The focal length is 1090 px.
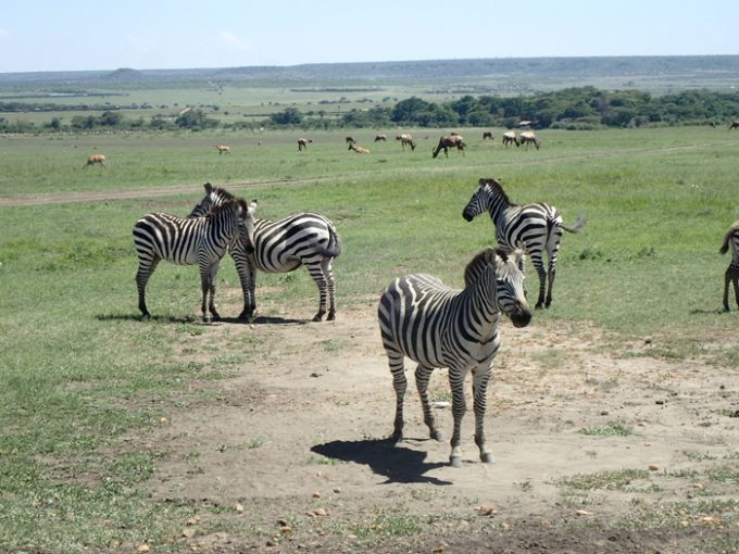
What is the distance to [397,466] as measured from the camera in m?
9.48

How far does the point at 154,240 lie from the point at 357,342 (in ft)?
13.8

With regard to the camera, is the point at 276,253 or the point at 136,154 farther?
the point at 136,154

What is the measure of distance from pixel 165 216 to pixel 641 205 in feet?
53.0

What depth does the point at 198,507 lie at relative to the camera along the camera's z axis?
334 inches

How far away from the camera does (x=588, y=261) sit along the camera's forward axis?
2111 centimetres

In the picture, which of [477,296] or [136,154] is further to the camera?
[136,154]

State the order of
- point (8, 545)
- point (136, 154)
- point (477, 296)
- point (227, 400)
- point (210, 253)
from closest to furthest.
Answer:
point (8, 545) → point (477, 296) → point (227, 400) → point (210, 253) → point (136, 154)

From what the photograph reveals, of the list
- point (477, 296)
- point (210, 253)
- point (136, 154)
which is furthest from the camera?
point (136, 154)

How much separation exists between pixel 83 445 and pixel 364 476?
2.75m

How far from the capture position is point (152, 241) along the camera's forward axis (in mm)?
16875

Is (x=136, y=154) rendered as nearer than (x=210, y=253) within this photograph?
No

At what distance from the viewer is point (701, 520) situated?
311 inches

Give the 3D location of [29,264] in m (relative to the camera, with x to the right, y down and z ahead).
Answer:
(-7.11, -0.26, 22.77)

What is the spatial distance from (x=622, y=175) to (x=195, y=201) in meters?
14.2

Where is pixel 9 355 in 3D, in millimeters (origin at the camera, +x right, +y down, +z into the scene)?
(-4566, 999, 13781)

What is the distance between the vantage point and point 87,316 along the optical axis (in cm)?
1638

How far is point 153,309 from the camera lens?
672 inches

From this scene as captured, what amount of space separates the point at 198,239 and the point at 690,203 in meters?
16.8

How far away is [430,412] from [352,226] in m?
17.2

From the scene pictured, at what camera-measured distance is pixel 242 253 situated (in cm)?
1645

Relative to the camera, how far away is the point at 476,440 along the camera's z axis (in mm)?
9453

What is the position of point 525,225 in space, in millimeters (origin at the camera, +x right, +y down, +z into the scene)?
(2470, -818, 17219)
